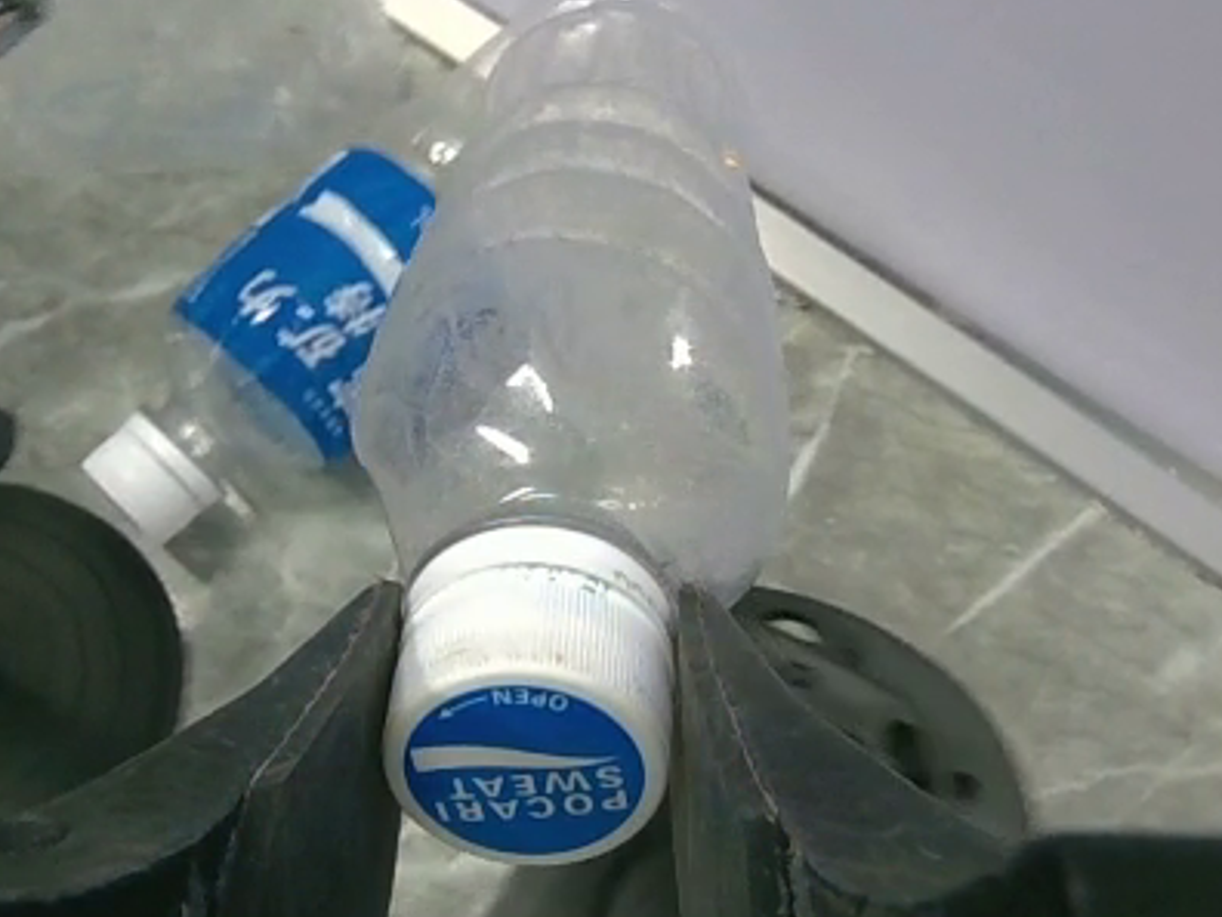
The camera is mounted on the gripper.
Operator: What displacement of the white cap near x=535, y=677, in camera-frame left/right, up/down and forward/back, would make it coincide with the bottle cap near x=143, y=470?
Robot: left: 10.6 centimeters; up: 1.9 centimeters; forward: 18.7 centimeters
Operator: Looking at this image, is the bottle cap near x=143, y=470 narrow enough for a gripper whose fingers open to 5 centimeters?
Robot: yes
